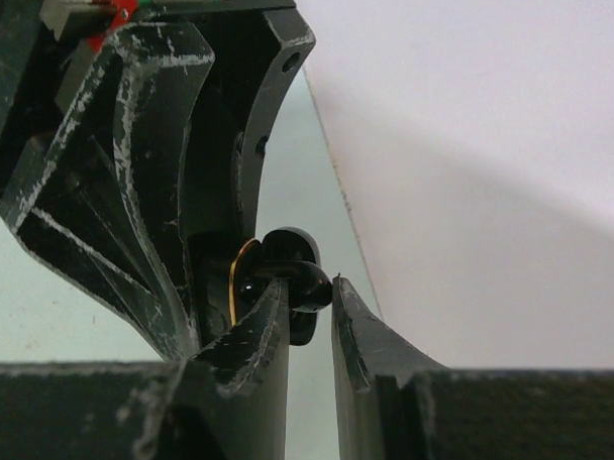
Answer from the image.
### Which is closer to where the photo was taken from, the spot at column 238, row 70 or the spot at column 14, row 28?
The spot at column 14, row 28

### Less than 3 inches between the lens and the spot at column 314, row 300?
No

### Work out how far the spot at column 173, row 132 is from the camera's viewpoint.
About 4 inches

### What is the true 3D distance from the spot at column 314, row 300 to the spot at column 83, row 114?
About 3 inches

